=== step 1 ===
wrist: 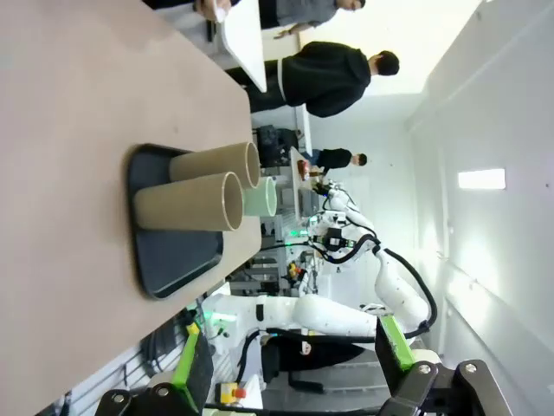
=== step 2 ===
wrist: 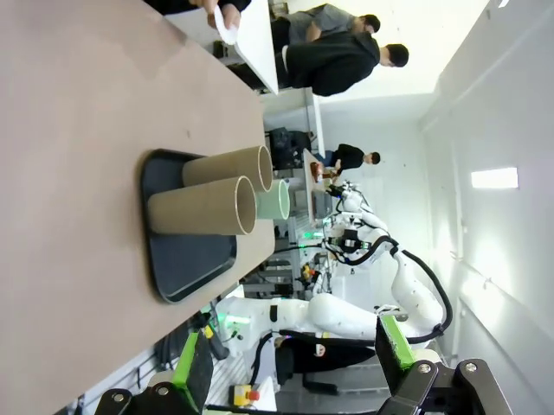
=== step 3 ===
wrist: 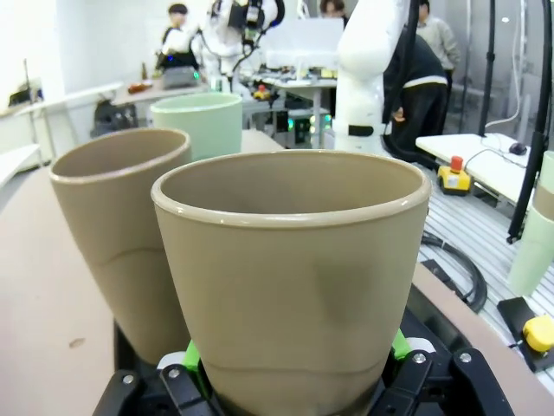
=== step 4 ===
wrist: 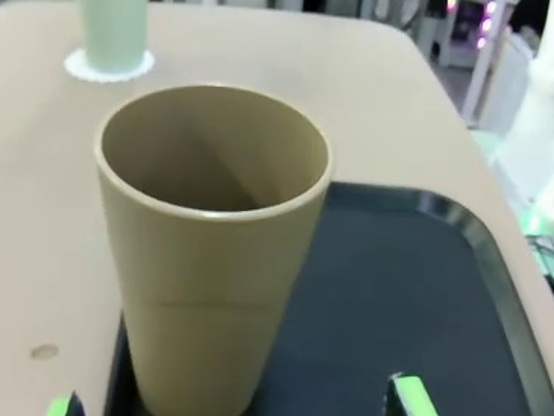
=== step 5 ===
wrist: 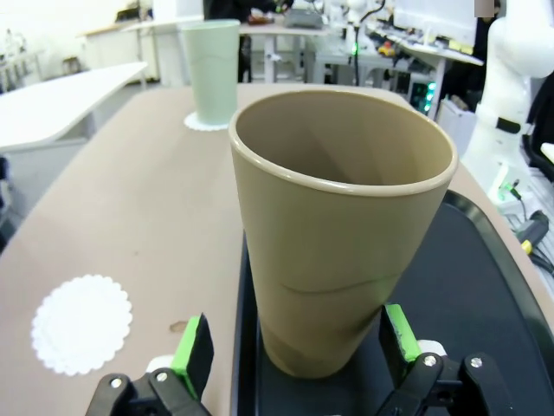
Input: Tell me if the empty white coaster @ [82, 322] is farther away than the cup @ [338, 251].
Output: yes
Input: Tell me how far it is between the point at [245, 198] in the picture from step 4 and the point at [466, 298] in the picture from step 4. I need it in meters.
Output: 0.20
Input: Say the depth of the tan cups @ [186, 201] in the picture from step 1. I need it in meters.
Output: 0.43
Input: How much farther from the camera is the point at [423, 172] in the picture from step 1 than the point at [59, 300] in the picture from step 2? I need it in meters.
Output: 4.49
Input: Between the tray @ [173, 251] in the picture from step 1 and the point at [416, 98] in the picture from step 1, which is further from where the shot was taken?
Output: point at [416, 98] in the picture from step 1
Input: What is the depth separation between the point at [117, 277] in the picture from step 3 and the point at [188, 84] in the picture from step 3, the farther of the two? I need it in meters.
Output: 1.73
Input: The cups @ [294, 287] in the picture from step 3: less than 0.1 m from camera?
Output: yes
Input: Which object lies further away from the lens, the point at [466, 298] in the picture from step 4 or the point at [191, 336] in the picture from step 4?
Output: point at [466, 298] in the picture from step 4
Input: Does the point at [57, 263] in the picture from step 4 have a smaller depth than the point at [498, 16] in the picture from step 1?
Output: yes
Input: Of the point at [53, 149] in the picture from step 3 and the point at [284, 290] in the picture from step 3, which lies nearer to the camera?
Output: point at [284, 290] in the picture from step 3
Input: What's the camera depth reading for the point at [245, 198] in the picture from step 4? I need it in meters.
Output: 0.25
